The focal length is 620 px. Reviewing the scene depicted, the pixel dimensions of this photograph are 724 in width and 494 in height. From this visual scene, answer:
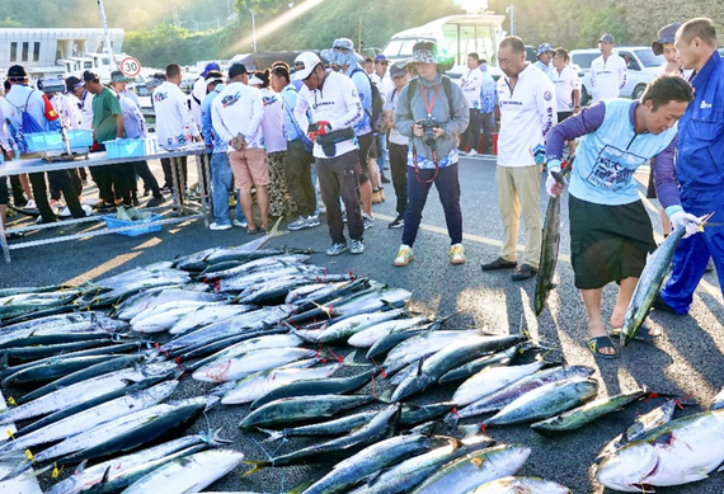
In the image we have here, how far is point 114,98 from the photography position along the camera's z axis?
1097cm

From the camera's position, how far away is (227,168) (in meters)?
9.66

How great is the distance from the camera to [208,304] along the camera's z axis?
229 inches

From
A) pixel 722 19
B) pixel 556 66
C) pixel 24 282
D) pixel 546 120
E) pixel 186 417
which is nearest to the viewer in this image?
pixel 186 417

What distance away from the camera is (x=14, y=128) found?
11.5 m

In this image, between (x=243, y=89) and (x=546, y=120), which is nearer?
(x=546, y=120)

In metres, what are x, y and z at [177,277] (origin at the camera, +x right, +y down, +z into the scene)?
(-1.94, 0.33, 6.62)

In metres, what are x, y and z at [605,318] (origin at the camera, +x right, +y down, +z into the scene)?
(2.14, 0.63, 5.26)

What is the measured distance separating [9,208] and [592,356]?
10.9 meters

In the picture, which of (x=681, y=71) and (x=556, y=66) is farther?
(x=556, y=66)

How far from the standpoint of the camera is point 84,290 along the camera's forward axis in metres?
6.38

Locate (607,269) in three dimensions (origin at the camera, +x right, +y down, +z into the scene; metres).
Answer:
(1.82, 0.17, 4.45)

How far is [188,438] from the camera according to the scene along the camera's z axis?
3.70m

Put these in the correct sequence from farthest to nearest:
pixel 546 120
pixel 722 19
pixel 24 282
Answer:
pixel 722 19
pixel 24 282
pixel 546 120

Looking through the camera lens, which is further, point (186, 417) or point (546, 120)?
point (546, 120)

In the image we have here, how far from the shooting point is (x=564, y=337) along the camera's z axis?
195 inches

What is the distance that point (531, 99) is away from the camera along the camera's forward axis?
6.26 meters

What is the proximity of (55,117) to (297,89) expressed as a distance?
167 inches

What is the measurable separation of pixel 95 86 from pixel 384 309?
7809 mm

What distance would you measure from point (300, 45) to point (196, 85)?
7160 centimetres

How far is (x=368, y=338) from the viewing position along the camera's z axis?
4924mm

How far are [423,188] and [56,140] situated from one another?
5682mm

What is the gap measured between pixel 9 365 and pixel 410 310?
3.25m
